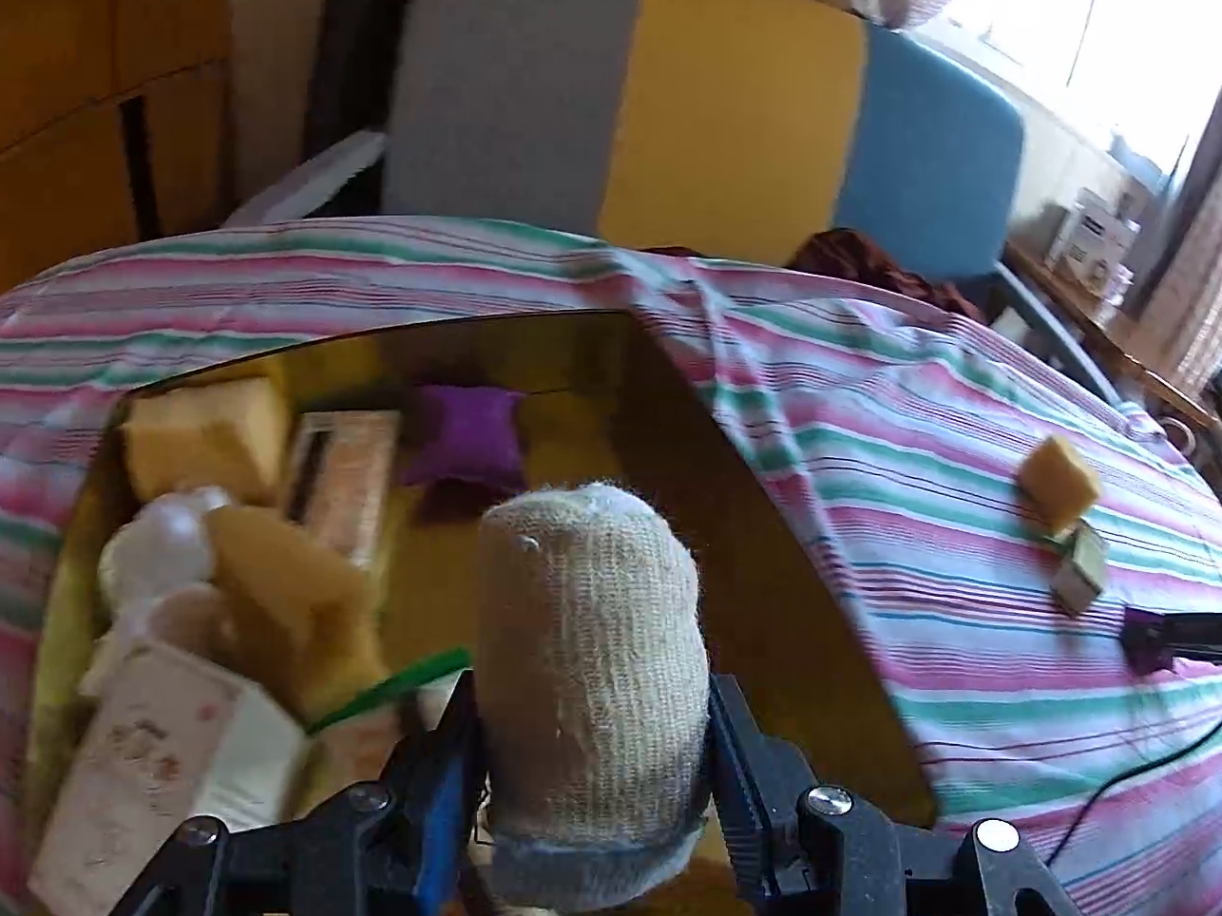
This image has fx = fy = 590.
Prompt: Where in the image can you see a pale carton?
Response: (153,761)

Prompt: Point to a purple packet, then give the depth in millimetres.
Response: (467,438), 252 mm

